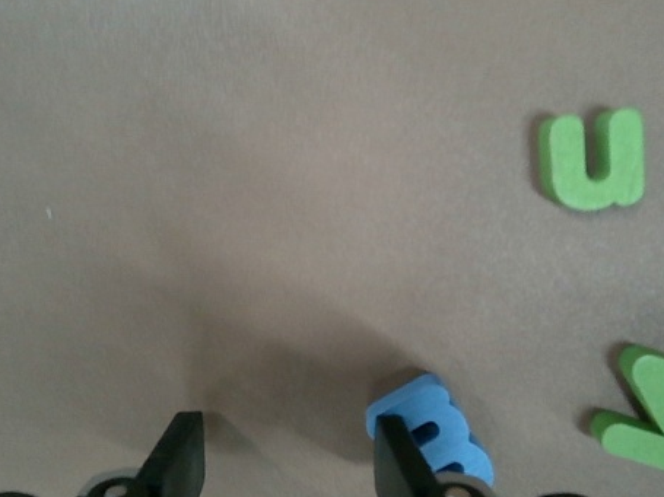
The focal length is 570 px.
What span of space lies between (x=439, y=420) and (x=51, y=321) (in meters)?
0.108

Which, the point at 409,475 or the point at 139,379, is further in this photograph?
the point at 139,379

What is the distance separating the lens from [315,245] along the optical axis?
150 mm

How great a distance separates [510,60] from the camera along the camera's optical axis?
0.467 feet

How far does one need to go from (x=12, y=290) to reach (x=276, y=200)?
76 mm

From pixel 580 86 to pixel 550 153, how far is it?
20 mm

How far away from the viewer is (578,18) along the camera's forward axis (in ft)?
0.462

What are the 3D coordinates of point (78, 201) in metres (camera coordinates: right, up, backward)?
(-0.067, 0.012, -0.148)

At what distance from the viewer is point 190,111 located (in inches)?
5.68

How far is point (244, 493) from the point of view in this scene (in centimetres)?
16.1

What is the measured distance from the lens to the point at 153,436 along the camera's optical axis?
0.158m

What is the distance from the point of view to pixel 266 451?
6.25 inches

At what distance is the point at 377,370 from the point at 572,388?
2.13 inches

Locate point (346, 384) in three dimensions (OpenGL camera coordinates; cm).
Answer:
(0.4, -3.7, -15.6)

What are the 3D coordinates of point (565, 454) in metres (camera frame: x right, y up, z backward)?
(0.066, -0.058, -0.159)

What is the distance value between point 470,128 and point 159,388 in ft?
0.357

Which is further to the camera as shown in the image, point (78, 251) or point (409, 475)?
point (78, 251)

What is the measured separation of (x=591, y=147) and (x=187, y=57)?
0.347 ft

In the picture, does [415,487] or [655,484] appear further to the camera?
[655,484]

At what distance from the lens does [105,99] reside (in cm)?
14.4

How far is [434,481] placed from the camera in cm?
12.0
